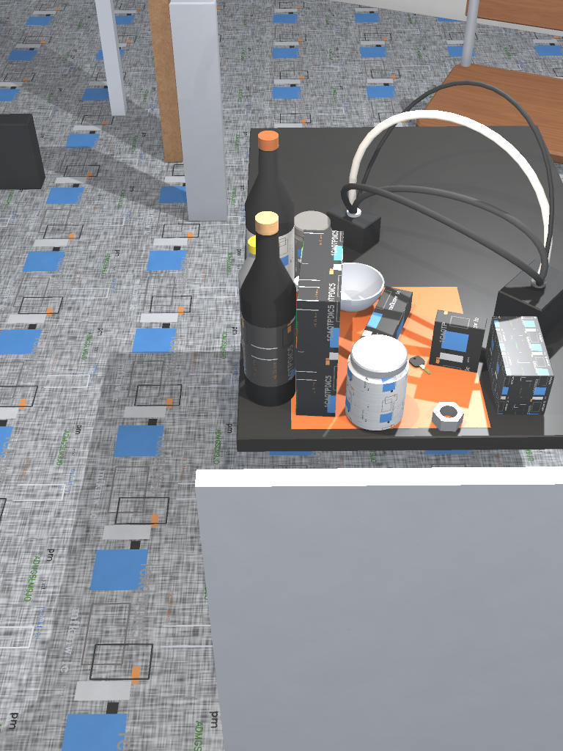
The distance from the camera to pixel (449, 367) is five feet.
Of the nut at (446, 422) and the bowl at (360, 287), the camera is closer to the nut.
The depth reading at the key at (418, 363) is five feet.
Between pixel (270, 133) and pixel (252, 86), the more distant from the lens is pixel (252, 86).
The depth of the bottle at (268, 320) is four feet.
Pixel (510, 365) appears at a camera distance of four feet.
